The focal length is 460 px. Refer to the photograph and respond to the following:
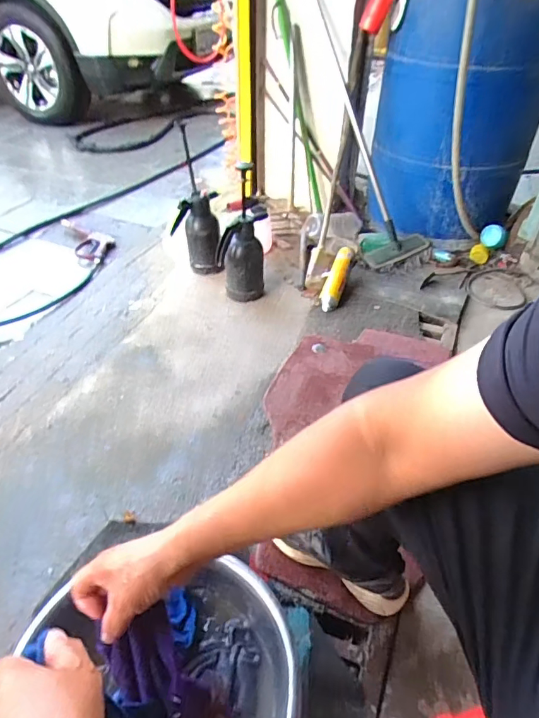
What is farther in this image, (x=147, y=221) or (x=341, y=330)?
(x=147, y=221)

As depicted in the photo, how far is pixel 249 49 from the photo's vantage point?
1747mm

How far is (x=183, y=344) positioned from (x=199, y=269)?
38.2 cm

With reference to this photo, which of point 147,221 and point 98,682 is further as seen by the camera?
point 147,221

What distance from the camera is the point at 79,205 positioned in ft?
7.548

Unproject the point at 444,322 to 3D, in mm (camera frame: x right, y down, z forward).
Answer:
(557, -116, 1478)

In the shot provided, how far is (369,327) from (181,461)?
28.46 inches

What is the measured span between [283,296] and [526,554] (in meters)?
1.278

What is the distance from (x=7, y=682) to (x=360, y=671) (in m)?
0.653

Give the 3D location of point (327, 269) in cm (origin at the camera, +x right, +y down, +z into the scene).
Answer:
(20.4, -31.5, 161.8)

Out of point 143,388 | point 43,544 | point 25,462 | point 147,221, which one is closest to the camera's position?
point 43,544

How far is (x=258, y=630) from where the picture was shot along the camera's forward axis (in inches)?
30.33

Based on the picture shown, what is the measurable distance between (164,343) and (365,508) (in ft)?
3.549

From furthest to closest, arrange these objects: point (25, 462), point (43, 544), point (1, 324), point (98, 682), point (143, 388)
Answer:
point (1, 324), point (143, 388), point (25, 462), point (43, 544), point (98, 682)

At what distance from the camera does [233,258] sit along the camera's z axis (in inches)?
59.11

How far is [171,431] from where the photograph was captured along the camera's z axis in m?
1.146

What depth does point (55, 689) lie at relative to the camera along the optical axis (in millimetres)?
289

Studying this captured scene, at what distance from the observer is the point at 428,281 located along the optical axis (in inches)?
64.78

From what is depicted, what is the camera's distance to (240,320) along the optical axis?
4.854ft

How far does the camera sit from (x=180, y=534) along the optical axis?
0.456 metres

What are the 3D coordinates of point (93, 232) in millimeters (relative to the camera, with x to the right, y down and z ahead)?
(-768, -553, 2021)

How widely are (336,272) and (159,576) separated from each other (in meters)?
1.270

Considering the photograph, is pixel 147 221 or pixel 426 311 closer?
pixel 426 311
